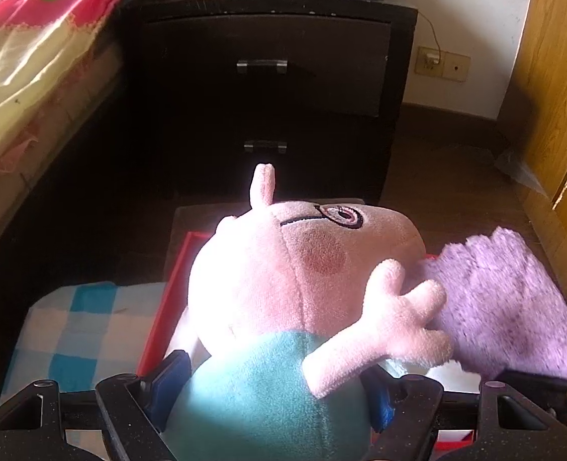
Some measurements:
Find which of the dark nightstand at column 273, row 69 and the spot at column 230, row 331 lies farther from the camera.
the dark nightstand at column 273, row 69
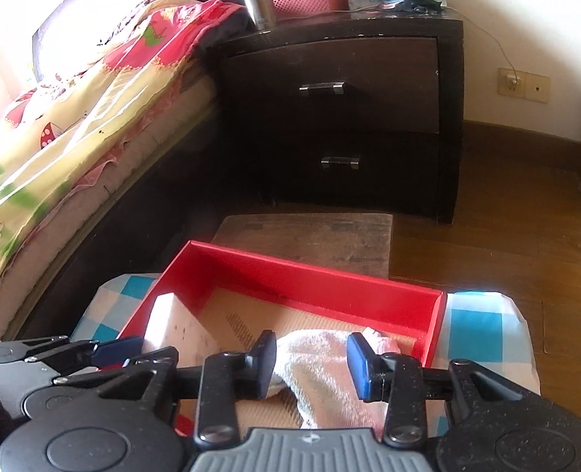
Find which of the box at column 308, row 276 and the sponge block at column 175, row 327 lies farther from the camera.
the box
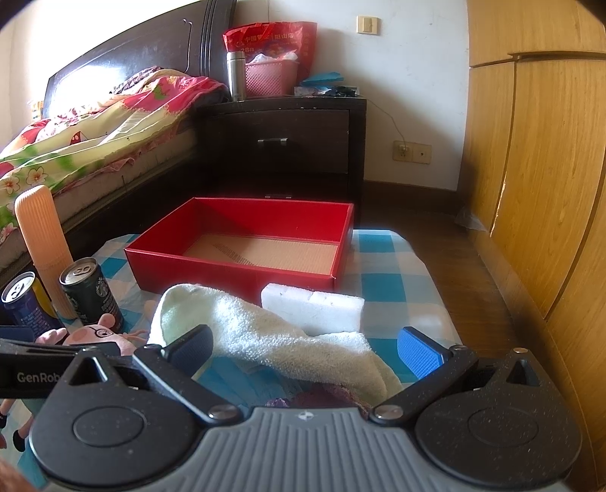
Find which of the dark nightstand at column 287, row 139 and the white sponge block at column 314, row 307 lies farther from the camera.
the dark nightstand
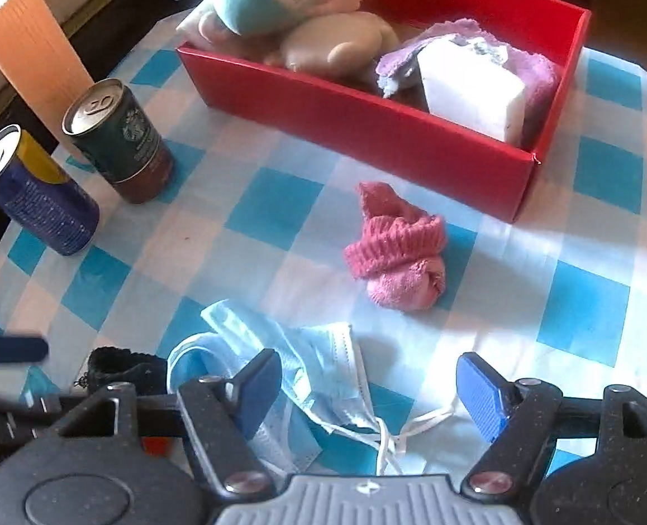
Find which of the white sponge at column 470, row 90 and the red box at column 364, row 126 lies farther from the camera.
the red box
